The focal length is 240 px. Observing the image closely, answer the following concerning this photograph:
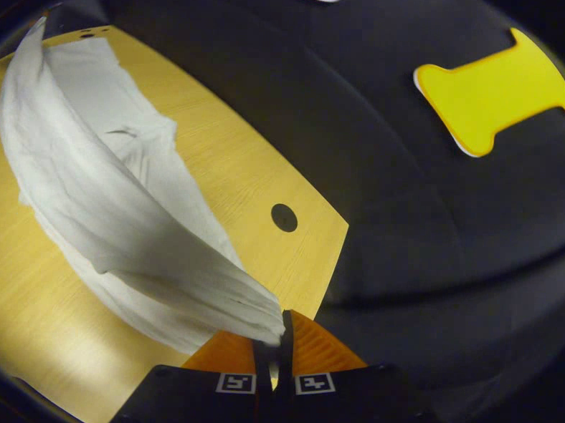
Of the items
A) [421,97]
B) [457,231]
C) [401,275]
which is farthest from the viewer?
[401,275]

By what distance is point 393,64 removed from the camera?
23.3 cm

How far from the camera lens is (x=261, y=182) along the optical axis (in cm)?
40.4

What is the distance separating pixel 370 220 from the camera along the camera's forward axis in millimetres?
486

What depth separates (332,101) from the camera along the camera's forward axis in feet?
1.080

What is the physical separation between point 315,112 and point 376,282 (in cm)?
45.7

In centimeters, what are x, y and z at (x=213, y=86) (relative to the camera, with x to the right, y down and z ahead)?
(-14.7, -31.2, 41.6)

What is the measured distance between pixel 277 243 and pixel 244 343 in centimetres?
26.6

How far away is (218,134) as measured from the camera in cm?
39.1

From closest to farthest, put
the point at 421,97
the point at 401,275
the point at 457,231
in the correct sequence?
the point at 421,97 < the point at 457,231 < the point at 401,275

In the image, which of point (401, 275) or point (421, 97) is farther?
point (401, 275)

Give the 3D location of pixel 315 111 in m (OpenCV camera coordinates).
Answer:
(0.058, -0.197, 0.361)

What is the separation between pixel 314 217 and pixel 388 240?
0.646 ft

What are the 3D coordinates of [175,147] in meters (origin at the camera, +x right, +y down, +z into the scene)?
(-0.157, -0.109, 0.301)

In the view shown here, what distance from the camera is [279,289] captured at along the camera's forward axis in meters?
0.309

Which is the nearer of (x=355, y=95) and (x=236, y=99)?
(x=355, y=95)

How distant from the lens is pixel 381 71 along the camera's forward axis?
0.251 m

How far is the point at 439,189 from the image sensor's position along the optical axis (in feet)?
1.099

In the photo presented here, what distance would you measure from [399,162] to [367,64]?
0.190 meters

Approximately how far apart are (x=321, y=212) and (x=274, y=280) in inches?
8.60

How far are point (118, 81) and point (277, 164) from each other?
1.270ft

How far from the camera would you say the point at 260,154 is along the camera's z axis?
1.451ft
